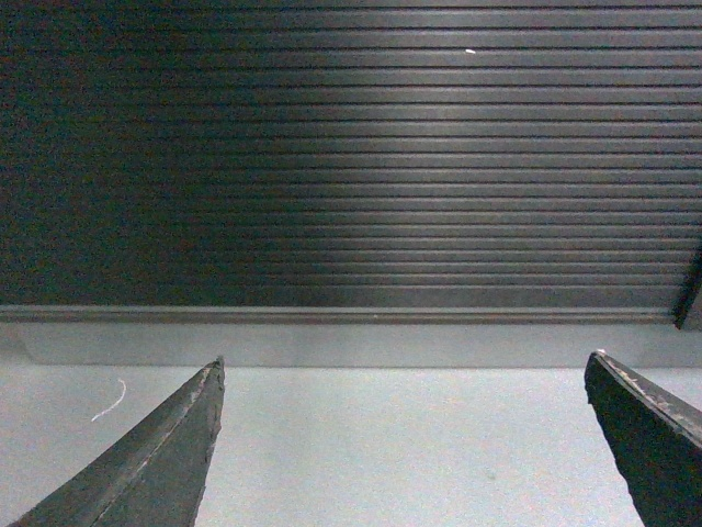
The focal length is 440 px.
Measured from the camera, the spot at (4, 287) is 77 cm away.
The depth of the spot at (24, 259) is 74 cm.
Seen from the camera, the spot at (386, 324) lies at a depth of 80 cm.
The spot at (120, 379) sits 90 cm from the camera.
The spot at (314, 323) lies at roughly 79 cm from the camera.
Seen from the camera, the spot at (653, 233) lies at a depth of 70 cm.
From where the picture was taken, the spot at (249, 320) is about 79 cm away.
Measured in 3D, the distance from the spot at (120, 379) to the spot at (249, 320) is 35 cm.
